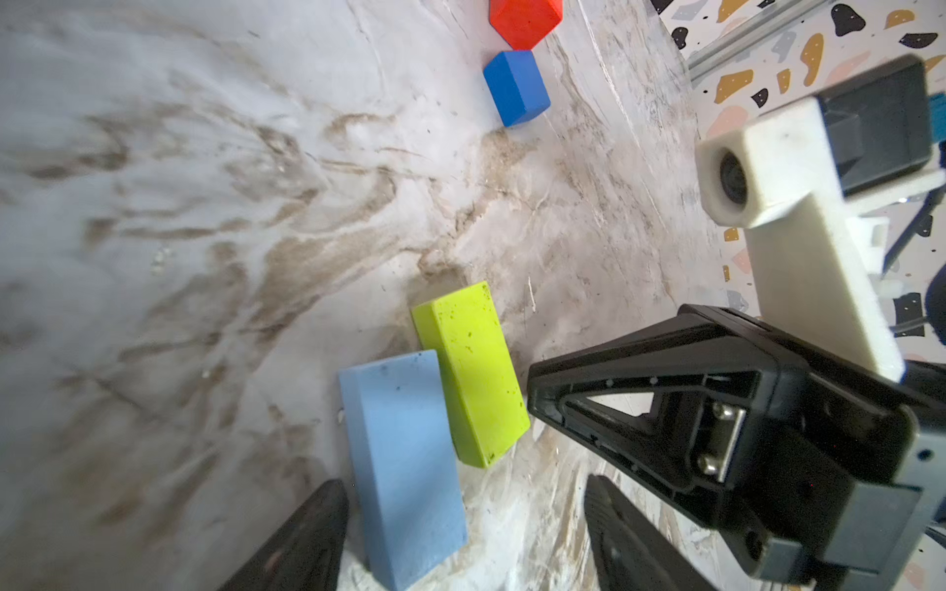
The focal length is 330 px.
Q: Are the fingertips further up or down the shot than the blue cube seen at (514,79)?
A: Down.
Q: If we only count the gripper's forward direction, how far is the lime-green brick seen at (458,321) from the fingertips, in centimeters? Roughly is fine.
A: ~4 cm.
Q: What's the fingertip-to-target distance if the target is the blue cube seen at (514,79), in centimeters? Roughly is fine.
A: ~18 cm.
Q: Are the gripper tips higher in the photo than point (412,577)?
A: Yes.
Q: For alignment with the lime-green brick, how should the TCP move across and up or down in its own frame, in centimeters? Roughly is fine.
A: 0 cm left, 3 cm up.
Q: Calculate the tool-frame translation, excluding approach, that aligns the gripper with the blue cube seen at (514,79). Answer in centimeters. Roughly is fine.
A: 3 cm right, 11 cm up.
